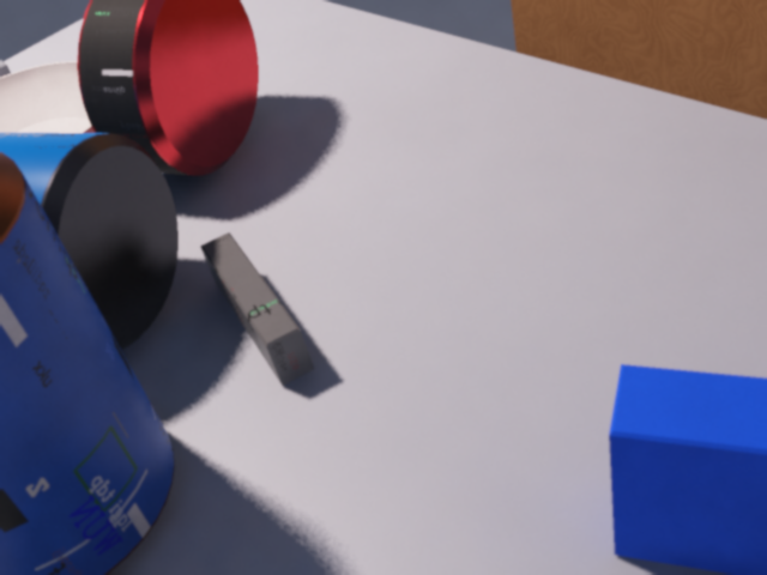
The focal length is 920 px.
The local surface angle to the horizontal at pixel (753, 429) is 0 degrees.
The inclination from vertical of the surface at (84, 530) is 0 degrees.
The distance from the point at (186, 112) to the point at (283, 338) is 12.6 cm.
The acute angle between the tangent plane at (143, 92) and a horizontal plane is 77 degrees.
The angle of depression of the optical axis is 41 degrees.
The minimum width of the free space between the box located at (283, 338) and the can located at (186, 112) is 5.2 cm.
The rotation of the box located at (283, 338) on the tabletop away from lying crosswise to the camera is 62 degrees.
